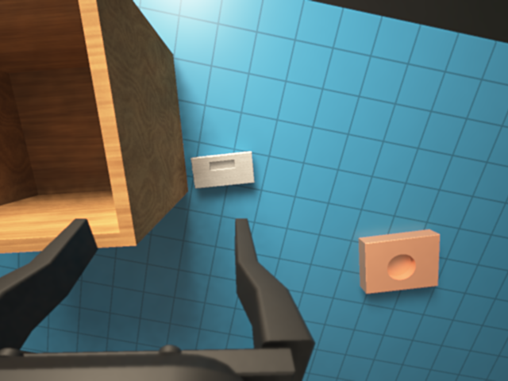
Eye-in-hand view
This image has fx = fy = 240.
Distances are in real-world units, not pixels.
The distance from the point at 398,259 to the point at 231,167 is 0.248 meters.
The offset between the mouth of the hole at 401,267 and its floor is 0.008 meters.
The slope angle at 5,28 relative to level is 90 deg.
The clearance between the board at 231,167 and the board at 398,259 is 0.159 meters.
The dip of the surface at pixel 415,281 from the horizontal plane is 0 deg.
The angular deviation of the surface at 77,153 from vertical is 90 deg.
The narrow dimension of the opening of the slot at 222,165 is 0.010 meters.
